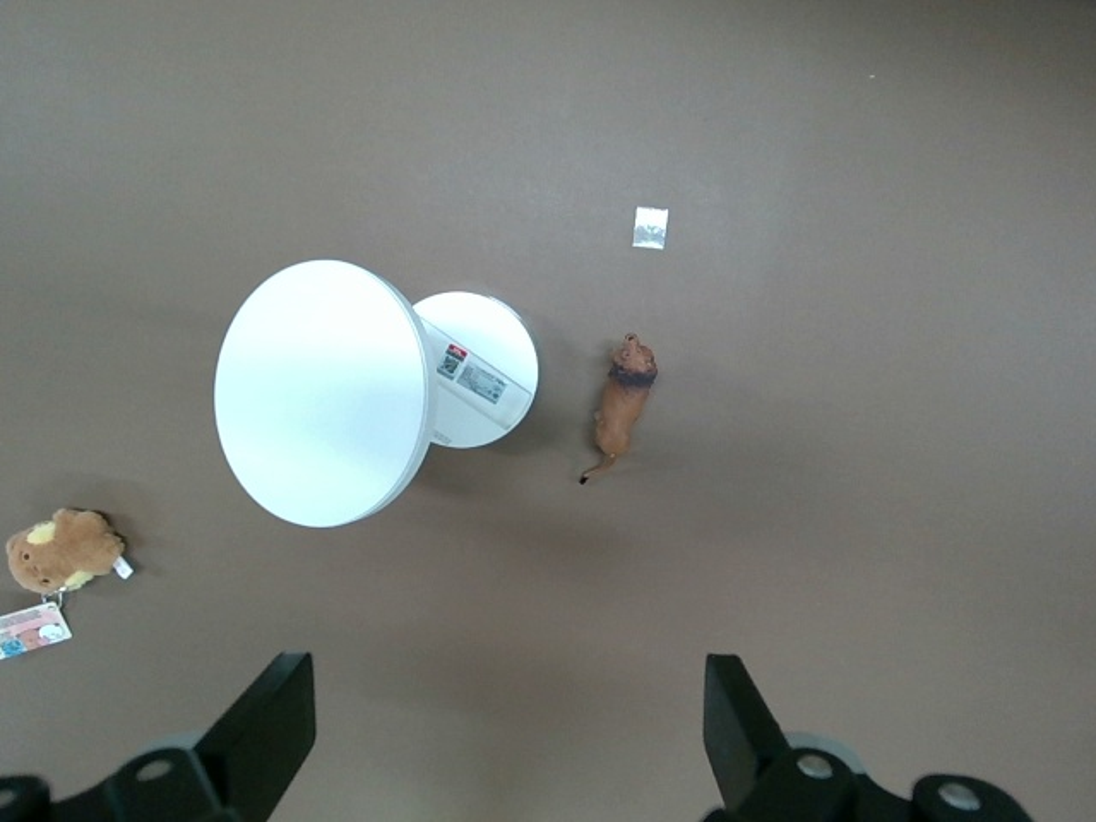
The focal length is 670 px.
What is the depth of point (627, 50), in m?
0.482
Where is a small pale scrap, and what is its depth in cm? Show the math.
Pixel: (649, 228)
Opposite edges: (647, 249), (652, 208)
Apparent size = √((652 - 647)² + (249 - 208)²) = 41 px
Physical size ≈ 3.1 cm
Distance = focal length · physical size / apparent size = 670 · 3.1 / 41 = 50.7 cm
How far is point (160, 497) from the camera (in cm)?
55.2
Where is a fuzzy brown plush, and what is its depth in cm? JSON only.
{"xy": [62, 547], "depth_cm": 53.3}
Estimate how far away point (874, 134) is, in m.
0.491
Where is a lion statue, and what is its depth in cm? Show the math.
Pixel: (624, 406)
Opposite edges: (598, 405), (638, 417)
Apparent size = √((638 - 598)² + (417 - 405)²) = 42 px
Physical size ≈ 3.0 cm
Distance = focal length · physical size / apparent size = 670 · 3.0 / 42 = 47.9 cm
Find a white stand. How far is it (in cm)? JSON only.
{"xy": [478, 346], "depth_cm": 48.9}
